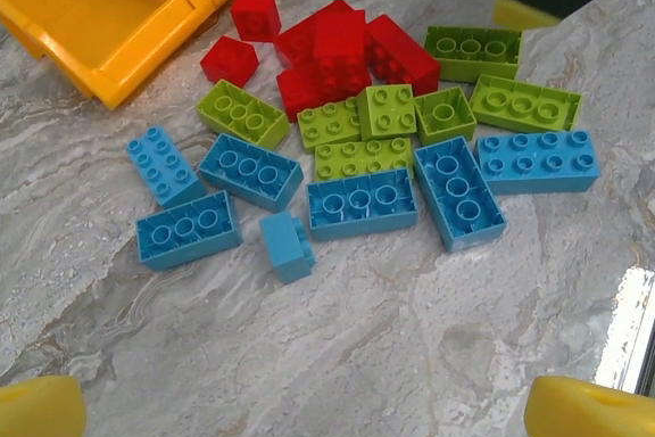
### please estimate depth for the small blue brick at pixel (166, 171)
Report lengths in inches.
about 12 inches

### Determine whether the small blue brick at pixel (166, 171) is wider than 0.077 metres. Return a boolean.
false

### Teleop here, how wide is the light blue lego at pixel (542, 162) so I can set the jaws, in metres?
about 0.04 metres

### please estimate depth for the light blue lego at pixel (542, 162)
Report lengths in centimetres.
about 26 centimetres

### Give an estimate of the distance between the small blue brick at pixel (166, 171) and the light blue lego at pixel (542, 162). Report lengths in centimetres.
about 24 centimetres

